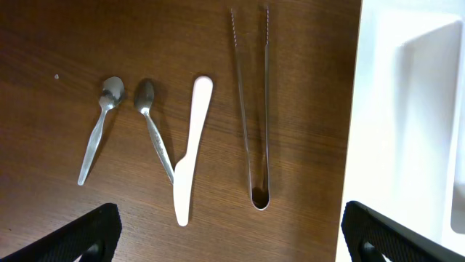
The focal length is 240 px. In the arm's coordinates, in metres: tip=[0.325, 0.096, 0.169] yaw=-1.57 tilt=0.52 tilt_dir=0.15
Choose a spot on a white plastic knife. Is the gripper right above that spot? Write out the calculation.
White plastic knife: at (184, 167)
Going straight down, the gripper lands at: (245, 169)
Offset right in the picture ≈ -0.070 m
Offset up in the picture ≈ 0.002 m
Picture right, in the arm's axes = (cos(yaw), sin(yaw)) = (cos(-1.57), sin(-1.57)) = (0.001, -1.000)
Picture up, in the arm's axes = (-sin(yaw), cos(yaw)) = (1.000, 0.001)
Move = offset right × picture right + offset up × picture up = -0.070 × (0.001, -1.000) + 0.002 × (1.000, 0.001) = (0.002, 0.070) m
Goal = tip + move = (0.325, 0.096) + (0.002, 0.070) = (0.327, 0.166) m
Length of the move = √(0.002² + 0.070²) = 0.070 m
Lined up (within 0.02 m)? 0.070 ≥ 0.02, so no
